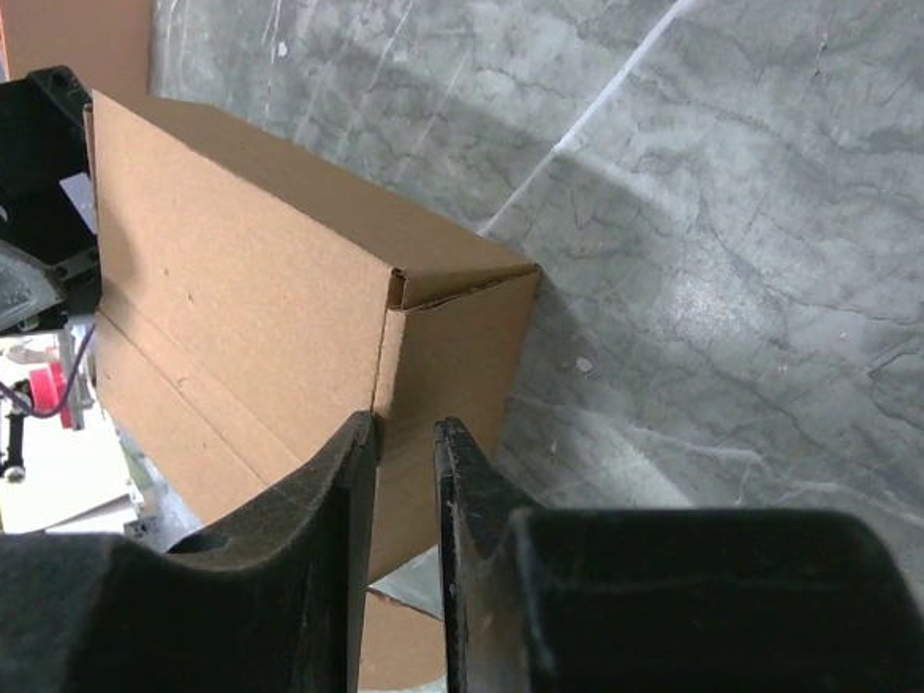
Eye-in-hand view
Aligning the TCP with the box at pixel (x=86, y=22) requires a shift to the left.
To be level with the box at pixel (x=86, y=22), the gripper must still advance 35 cm.
